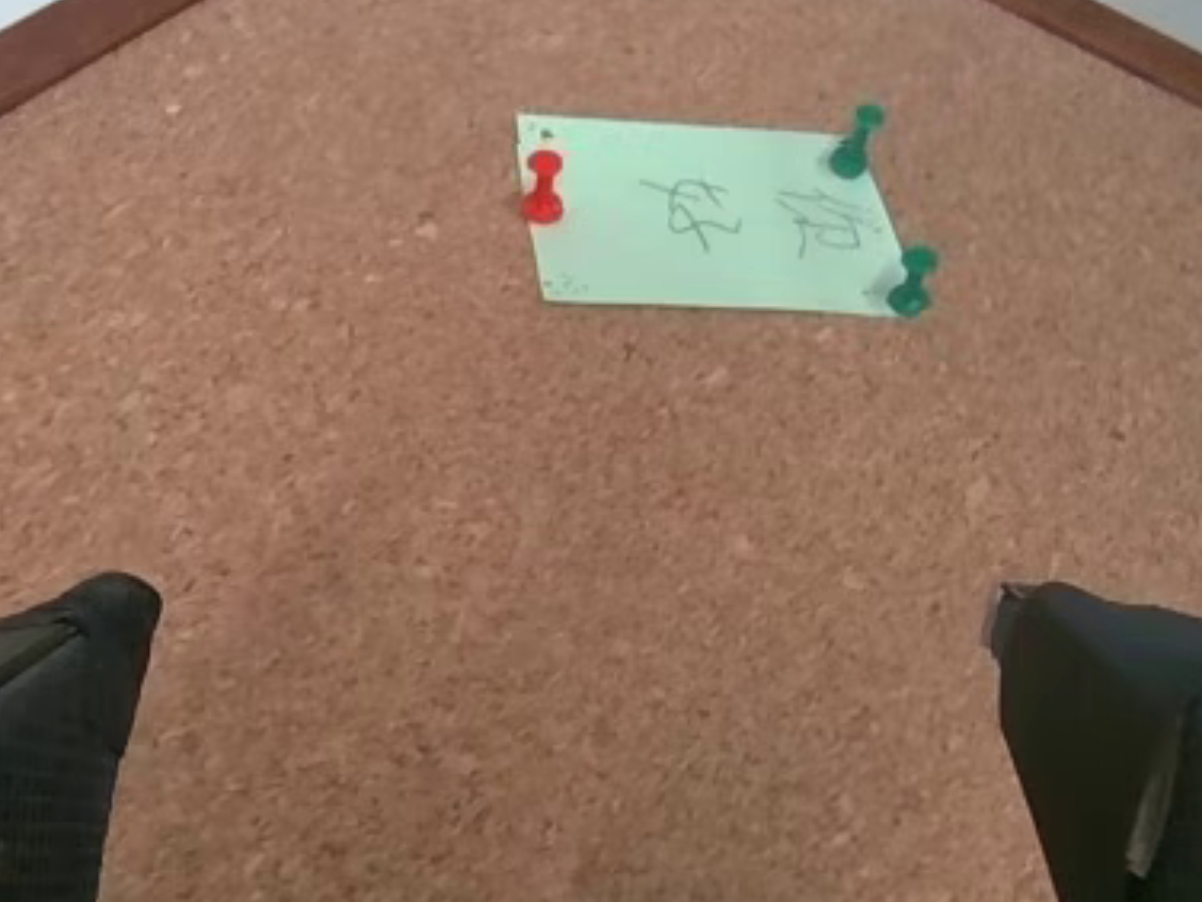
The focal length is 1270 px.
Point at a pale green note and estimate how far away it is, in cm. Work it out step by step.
Pixel: (685, 212)
Edges: (566, 209), (889, 223)
Size in the image = √((889 - 566)² + (223 - 209)²) = 323 px
Real size ≈ 6.7 cm
Depth = focal length × real size / size in the image = 1270 × 6.7 / 323 = 26.3 cm
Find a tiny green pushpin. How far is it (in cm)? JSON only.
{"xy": [855, 155], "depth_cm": 26.2}
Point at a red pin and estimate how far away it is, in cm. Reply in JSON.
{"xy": [541, 209], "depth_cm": 24.4}
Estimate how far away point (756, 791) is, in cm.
18.3
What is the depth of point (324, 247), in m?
0.232
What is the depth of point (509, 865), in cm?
17.2
